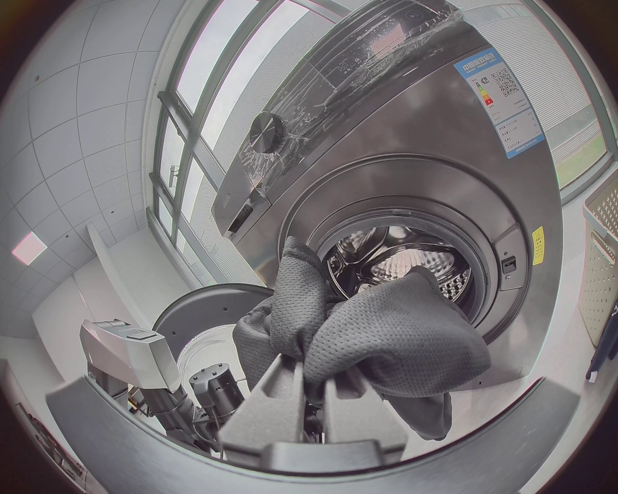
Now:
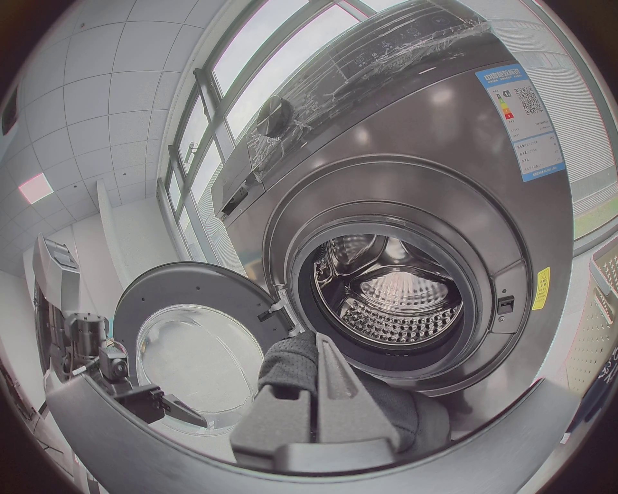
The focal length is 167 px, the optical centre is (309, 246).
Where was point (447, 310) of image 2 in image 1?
[457, 276]
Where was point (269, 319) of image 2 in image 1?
hidden
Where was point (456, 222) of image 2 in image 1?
[452, 203]
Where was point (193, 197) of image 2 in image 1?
[185, 218]
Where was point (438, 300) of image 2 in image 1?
[446, 269]
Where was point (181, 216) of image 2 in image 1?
[177, 239]
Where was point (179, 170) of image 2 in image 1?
[165, 196]
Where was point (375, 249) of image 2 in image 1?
[379, 233]
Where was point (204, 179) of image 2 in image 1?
[191, 198]
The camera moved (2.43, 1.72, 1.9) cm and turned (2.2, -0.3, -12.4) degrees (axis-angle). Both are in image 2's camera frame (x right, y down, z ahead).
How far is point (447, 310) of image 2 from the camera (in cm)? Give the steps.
Same point in image 1: (457, 276)
Lens distortion: too large to triangulate
Depth: about 38.3 cm
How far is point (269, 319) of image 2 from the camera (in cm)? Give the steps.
Same point in image 1: hidden, so can't triangulate
Depth: about 33.2 cm
